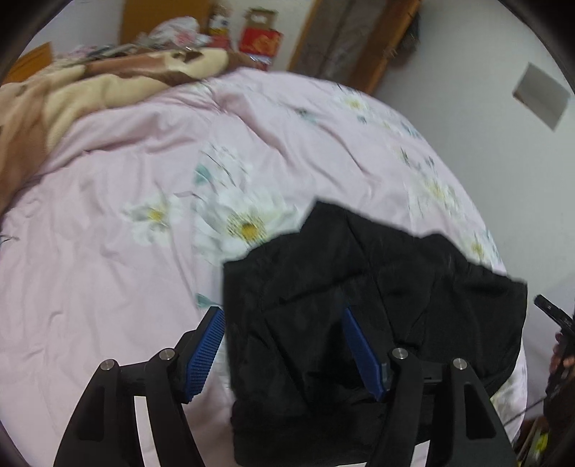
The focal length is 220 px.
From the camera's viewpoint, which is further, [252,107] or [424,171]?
[424,171]

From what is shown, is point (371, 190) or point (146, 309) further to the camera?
point (371, 190)

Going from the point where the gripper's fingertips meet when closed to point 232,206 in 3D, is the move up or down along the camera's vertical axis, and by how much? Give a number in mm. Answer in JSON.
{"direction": "up", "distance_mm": 98}

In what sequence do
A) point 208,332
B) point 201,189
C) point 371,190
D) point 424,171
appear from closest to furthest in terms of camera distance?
point 208,332 → point 201,189 → point 371,190 → point 424,171

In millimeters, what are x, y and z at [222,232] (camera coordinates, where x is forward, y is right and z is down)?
(274, -80, -24)

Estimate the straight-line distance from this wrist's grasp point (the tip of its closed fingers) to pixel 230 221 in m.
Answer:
0.19

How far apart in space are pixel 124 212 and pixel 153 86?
45.1 cm

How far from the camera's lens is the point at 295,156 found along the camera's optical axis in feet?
1.32

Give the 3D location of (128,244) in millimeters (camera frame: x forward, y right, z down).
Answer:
(238, -208, -9)

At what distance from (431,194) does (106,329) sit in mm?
713

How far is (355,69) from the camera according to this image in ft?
6.40

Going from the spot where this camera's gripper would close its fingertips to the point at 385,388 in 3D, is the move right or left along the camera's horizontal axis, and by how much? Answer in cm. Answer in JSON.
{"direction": "right", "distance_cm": 3.3}

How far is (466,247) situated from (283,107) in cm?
57.6

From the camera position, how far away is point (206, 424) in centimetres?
16.6

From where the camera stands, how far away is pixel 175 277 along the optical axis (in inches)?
9.39

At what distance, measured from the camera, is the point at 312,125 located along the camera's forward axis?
1.594 feet

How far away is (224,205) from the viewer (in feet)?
0.98

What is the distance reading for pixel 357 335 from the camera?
0.09 m

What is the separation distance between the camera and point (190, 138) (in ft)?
1.19

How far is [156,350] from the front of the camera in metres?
0.19

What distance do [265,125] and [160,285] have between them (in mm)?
381

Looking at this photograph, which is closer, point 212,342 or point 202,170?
point 212,342

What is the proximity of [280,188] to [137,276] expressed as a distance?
0.26 metres

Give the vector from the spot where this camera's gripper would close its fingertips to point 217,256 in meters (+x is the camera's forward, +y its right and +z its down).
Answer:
(0.120, -0.080, -0.029)

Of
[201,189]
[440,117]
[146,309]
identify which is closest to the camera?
[146,309]

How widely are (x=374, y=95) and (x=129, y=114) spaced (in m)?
2.64

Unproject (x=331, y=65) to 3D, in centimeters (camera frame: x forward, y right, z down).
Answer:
(205.5, 58.1, -237.3)
